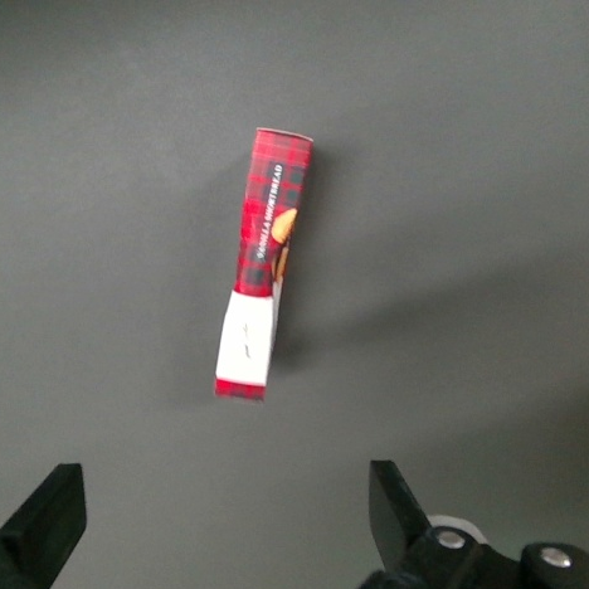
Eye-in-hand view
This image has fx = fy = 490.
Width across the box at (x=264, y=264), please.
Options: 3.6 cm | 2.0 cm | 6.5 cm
3.6 cm

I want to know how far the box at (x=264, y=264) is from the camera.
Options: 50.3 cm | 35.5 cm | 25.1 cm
35.5 cm

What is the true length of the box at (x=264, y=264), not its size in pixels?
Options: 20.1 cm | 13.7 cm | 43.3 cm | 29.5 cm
20.1 cm

